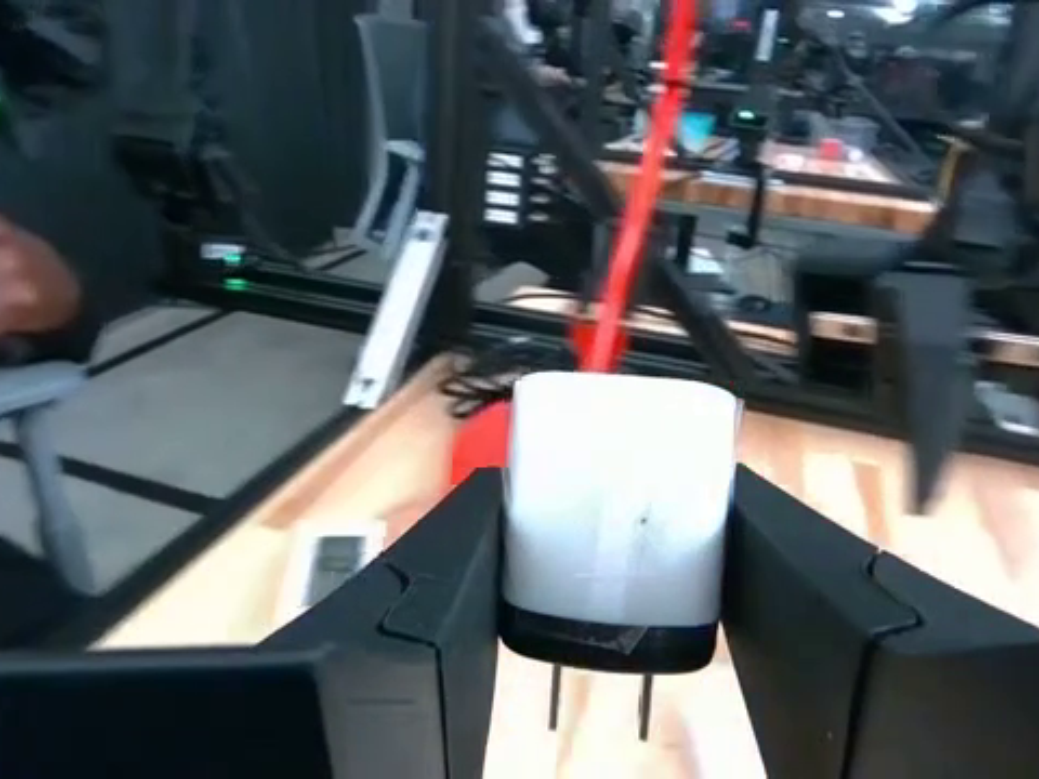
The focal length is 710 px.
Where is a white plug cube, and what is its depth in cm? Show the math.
Location: (620, 520)
Edges: (596, 669), (631, 375)
Size in the image = √((631 - 596)² + (669 - 375)²) = 296 px
Actual size ≈ 3.8 cm
Distance from the camera = focal length × actual size / size in the image = 710 × 3.8 / 296 = 9.1 cm
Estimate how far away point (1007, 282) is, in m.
0.223
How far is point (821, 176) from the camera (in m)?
1.580
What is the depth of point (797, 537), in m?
0.079
